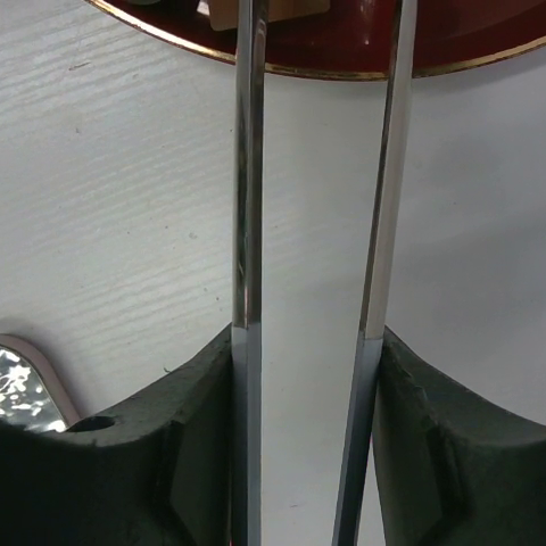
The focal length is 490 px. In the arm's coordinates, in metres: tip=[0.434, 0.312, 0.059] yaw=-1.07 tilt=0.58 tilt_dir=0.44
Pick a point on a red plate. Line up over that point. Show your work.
Red plate: pixel (332, 46)
Going straight down, the gripper lands at: (302, 281)
Offset right in the image ≈ 0.009 m
Offset up in the image ≈ 0.083 m
Image right, in the arm's axes = (cos(yaw), sin(yaw)) = (cos(-1.07), sin(-1.07)) = (0.480, -0.877)
Image up, in the arm's axes = (-sin(yaw), cos(yaw)) = (0.877, 0.480)
Move = offset right × image right + offset up × image up = 0.009 × (0.480, -0.877) + 0.083 × (0.877, 0.480) = (0.077, 0.032) m
Target = tip + move = (0.434, 0.312) + (0.077, 0.032) = (0.511, 0.344) m
Length of the move = √(0.077² + 0.032²) = 0.083 m
Lined up before the move (within 0.02 m)? 0.083 ≥ 0.02, so no
